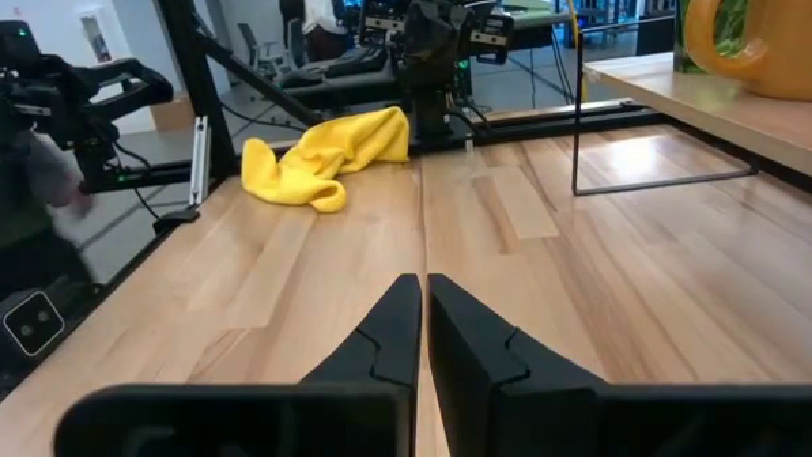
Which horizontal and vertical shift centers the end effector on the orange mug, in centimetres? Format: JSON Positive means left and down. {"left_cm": -21.6, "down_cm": -4.8}
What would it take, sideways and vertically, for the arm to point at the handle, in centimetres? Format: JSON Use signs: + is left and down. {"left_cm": -20.3, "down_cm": -4.6}
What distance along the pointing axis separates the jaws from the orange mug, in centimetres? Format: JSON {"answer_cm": 17.5}
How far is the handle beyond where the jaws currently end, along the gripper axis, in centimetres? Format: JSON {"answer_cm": 18.1}
